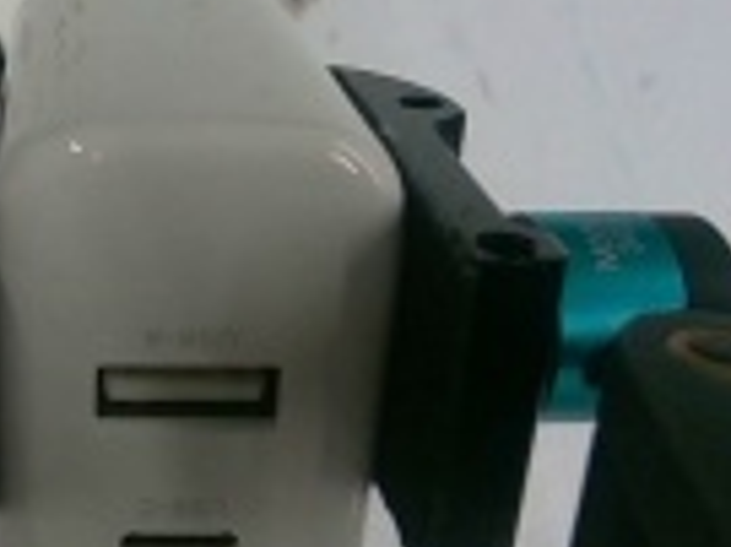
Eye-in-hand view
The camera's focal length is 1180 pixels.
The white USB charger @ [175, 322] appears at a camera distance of 0.089 metres.
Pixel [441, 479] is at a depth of 0.091 metres.
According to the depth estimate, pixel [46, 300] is 0.087 metres from the camera.
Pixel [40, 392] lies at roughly 0.090 metres from the camera.
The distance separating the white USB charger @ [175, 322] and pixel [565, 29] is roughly 0.203 metres.
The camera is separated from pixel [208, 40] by 0.101 metres.
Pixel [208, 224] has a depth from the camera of 0.087 metres.
